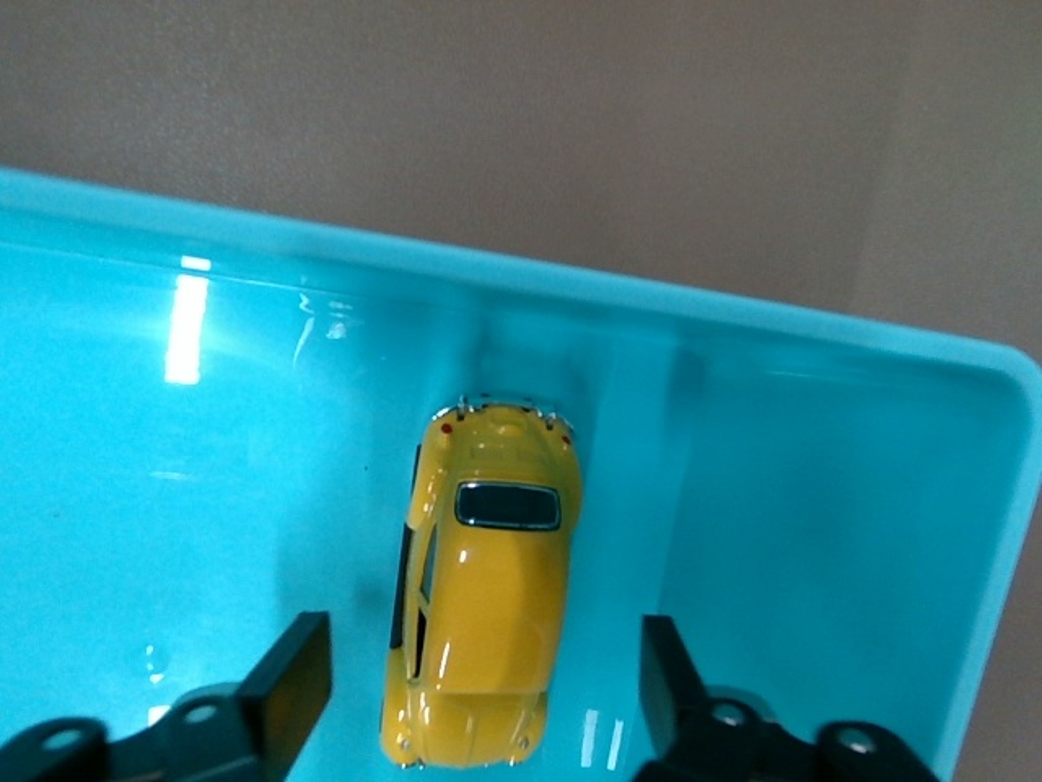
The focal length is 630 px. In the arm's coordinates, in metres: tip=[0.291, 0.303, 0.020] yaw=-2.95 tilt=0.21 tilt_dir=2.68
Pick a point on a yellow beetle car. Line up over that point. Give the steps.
Yellow beetle car: at (497, 487)
Going straight down, the gripper lands at: (486, 636)
Offset right in the image ≈ 0.004 m
Offset up in the image ≈ 0.042 m
Image right, in the arm's axes = (cos(yaw), sin(yaw)) = (cos(-2.95), sin(-2.95)) = (-0.982, -0.190)
Image up, in the arm's axes = (-sin(yaw), cos(yaw)) = (0.190, -0.982)
Move = offset right · image right + offset up · image up = 0.004 · (-0.982, -0.190) + 0.042 · (0.190, -0.982) = (0.004, -0.042) m
New position = tip + move = (0.291, 0.303) + (0.004, -0.042) = (0.295, 0.261) m
Distance to move = √(0.004² + (-0.042)²) = 0.042 m
Already lined up (within 0.02 m)? 0.042 ≥ 0.02, so no
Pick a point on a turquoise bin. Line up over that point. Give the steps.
Turquoise bin: at (811, 481)
Going straight down, the gripper lands at: (486, 636)
Offset right in the image ≈ 0.078 m
Offset up in the image ≈ 0.043 m
Image right, in the arm's axes = (cos(yaw), sin(yaw)) = (cos(-2.95), sin(-2.95)) = (-0.982, -0.190)
Image up, in the arm's axes = (-sin(yaw), cos(yaw)) = (0.190, -0.982)
Move = offset right · image right + offset up · image up = 0.078 · (-0.982, -0.190) + 0.043 · (0.190, -0.982) = (-0.068, -0.057) m
New position = tip + move = (0.291, 0.303) + (-0.068, -0.057) = (0.223, 0.246) m
Distance to move = √((-0.068)² + (-0.057)²) = 0.089 m
Already lined up (within 0.02 m)? 0.089 ≥ 0.02, so no
